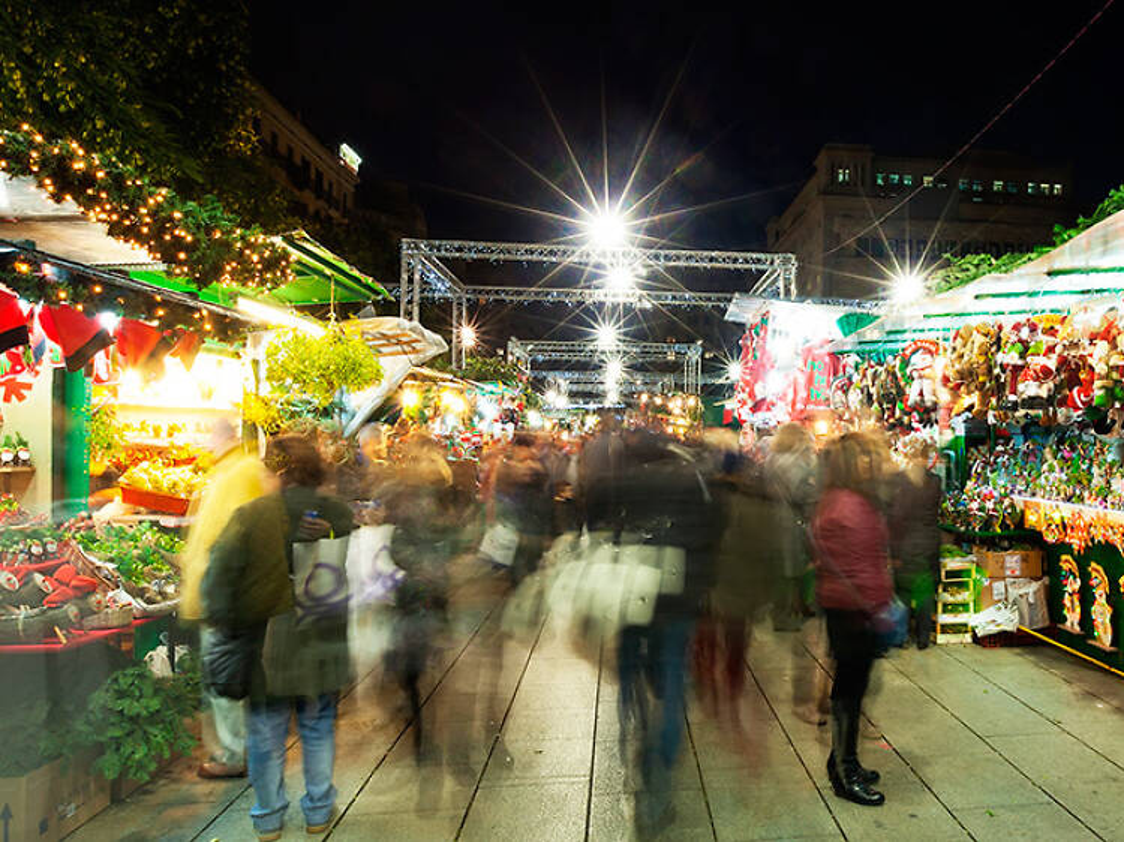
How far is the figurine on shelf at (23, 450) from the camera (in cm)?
581.2
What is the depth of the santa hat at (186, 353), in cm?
534.4
